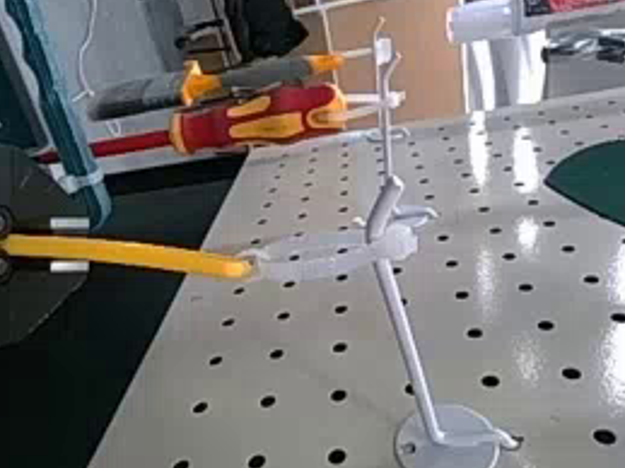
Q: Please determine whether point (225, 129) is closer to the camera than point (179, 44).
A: Yep
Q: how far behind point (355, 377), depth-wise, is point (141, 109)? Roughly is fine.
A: Approximately 255 mm.
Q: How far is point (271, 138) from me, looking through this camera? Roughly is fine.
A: It's 294 mm away.
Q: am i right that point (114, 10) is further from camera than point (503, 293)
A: Yep
